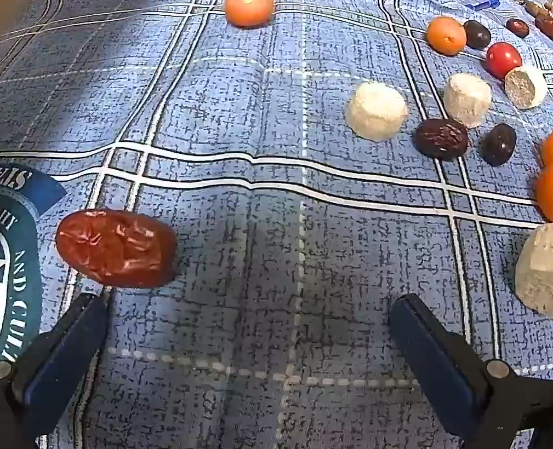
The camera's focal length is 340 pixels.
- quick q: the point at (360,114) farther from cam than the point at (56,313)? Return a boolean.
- True
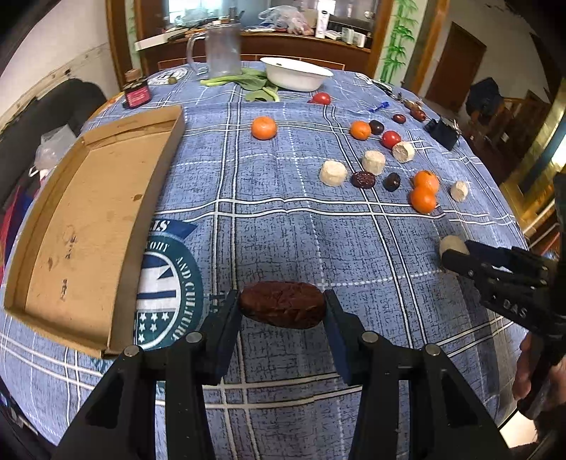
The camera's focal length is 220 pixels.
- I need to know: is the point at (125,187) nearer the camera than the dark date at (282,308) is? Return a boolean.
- False
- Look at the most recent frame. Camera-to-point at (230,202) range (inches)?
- 7.8 inches.
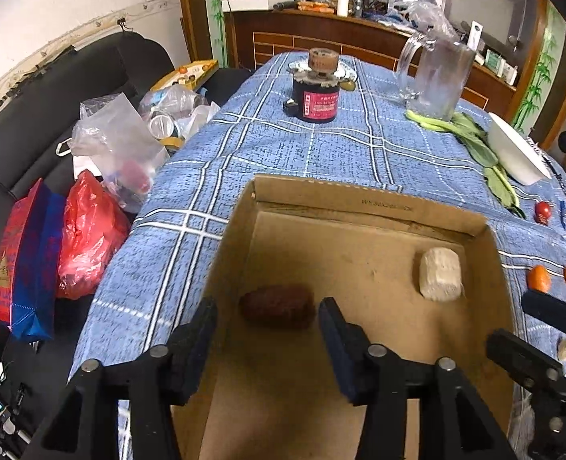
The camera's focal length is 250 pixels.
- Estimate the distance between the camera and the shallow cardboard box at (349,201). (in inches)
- 6.8 inches.
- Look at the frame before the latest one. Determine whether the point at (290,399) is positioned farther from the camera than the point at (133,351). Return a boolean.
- True
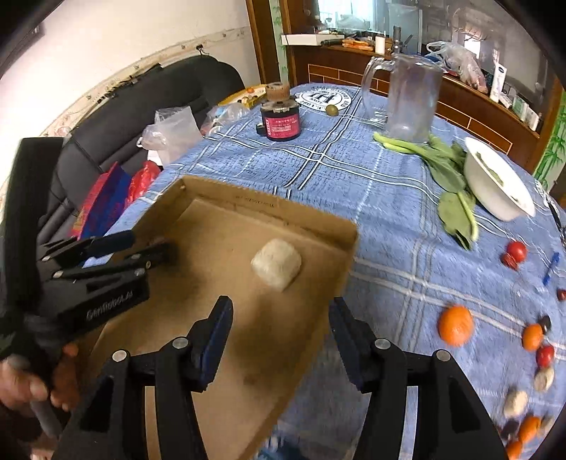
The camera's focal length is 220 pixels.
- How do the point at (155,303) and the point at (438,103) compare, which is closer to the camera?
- The point at (155,303).
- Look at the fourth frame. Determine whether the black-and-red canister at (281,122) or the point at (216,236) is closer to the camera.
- The point at (216,236).
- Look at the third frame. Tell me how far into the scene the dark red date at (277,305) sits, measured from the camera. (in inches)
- 5.3 inches.
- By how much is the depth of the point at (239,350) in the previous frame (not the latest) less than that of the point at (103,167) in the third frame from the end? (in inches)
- 3.2 inches.
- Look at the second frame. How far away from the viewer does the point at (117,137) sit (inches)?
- 9.6 inches.
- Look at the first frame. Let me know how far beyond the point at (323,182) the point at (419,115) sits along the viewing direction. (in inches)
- 1.1 inches.
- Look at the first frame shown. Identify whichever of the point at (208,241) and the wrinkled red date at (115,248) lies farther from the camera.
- The point at (208,241).
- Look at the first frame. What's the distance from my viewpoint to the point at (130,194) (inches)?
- 5.1 inches.
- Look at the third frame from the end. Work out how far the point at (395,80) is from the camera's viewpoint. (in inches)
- 32.3 inches.
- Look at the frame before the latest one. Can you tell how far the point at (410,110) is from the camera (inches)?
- 11.8 inches.
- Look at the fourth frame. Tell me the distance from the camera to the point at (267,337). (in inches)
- 6.2 inches.
